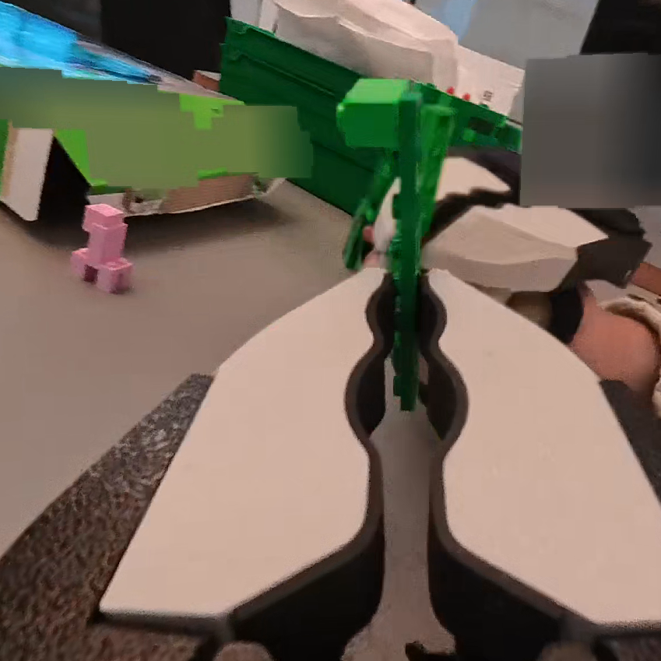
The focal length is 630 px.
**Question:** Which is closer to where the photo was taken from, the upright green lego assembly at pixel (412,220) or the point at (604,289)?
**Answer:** the upright green lego assembly at pixel (412,220)

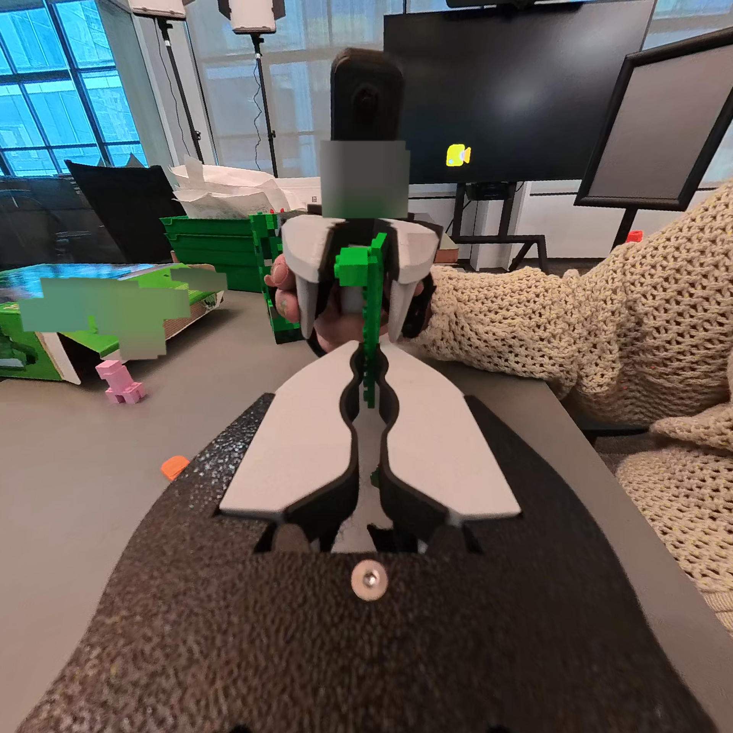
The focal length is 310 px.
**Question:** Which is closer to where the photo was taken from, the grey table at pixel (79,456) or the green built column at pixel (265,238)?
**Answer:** the grey table

